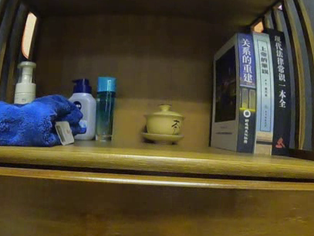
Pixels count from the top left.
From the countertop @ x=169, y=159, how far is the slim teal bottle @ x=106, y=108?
0.337 m
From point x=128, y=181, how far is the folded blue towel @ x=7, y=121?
0.193 m
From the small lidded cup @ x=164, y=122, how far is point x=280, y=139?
0.236 m
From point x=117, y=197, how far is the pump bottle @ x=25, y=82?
0.470 m
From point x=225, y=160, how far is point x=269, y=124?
0.246 m
